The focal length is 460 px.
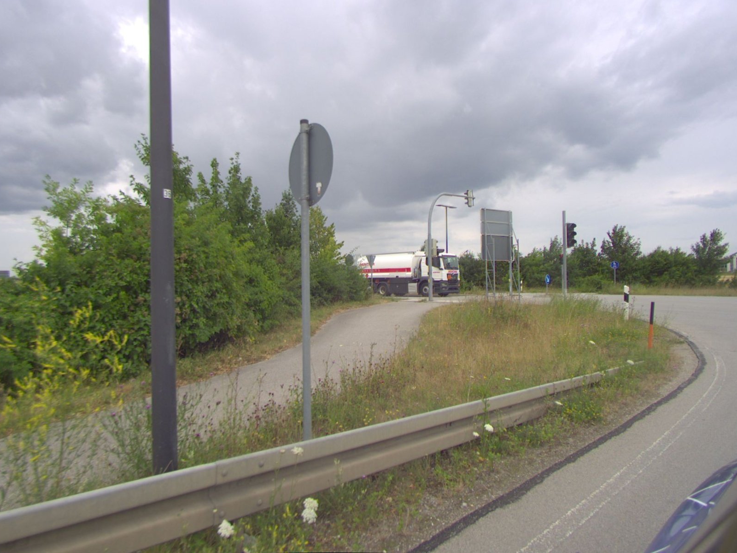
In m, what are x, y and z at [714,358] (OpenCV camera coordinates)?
(5.87, 1.34, 8.26)

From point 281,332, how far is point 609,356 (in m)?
7.16

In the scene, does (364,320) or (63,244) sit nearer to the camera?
(63,244)

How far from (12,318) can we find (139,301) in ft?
5.55

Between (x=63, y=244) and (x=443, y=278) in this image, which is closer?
(x=63, y=244)

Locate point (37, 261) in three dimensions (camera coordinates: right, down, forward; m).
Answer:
(-5.27, -0.23, 6.91)

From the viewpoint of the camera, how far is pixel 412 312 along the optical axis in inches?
686

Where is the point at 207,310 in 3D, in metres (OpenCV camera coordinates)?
(-2.93, 0.60, 8.14)

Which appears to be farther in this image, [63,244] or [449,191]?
[449,191]

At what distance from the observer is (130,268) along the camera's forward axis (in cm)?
677

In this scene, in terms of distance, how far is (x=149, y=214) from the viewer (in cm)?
838

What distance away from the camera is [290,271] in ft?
57.2

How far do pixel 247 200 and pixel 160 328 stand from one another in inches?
340

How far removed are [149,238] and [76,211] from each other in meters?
2.71

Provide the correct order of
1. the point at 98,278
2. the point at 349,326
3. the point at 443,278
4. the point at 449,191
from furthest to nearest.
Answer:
1. the point at 443,278
2. the point at 449,191
3. the point at 349,326
4. the point at 98,278

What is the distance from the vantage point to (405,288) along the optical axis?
33321mm

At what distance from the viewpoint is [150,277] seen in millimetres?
7105

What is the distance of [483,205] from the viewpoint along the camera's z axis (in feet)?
60.6

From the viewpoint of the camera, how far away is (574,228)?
723 inches

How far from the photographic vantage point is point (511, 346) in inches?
321

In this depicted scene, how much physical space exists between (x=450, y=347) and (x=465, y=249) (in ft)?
134

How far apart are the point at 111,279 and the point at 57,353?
4.20 feet

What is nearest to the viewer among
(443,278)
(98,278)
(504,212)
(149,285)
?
(98,278)
